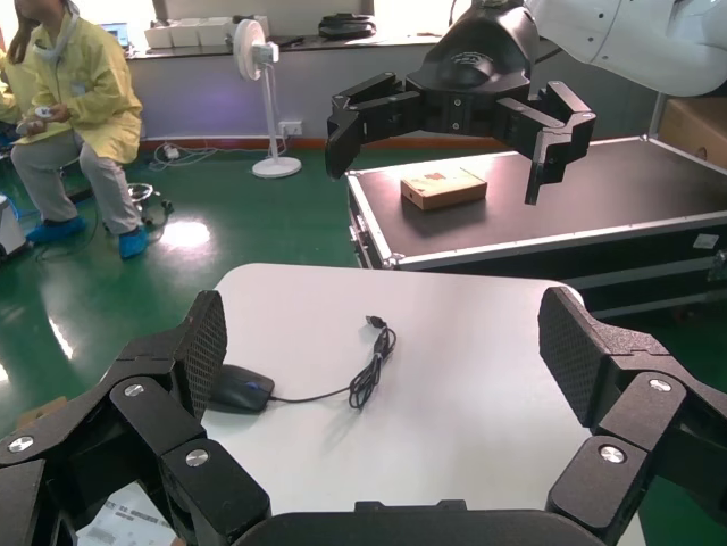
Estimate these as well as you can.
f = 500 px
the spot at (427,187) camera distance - 1.70 meters
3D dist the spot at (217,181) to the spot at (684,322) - 2.80 meters
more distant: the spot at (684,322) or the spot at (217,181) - The spot at (217,181)
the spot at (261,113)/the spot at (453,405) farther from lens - The spot at (261,113)
